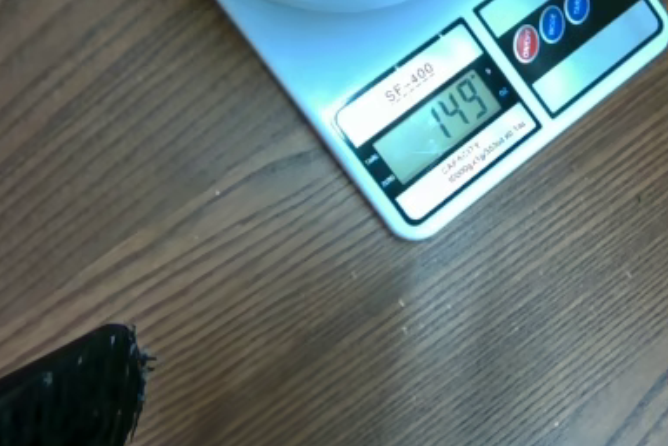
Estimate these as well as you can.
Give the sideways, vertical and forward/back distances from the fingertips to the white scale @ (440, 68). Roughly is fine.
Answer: right by 0.01 m / up by 0.00 m / forward by 0.15 m
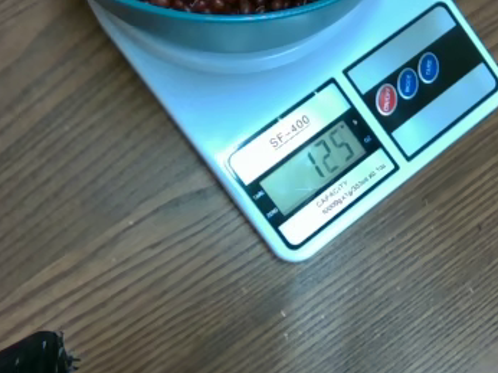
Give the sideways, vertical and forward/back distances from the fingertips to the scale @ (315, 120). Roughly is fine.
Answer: right by 0.01 m / up by 0.00 m / forward by 0.15 m
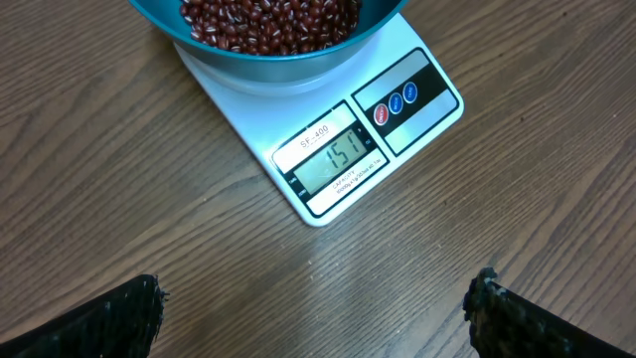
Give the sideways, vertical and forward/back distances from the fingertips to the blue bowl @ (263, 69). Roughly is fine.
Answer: left by 0.03 m / up by 0.05 m / forward by 0.10 m
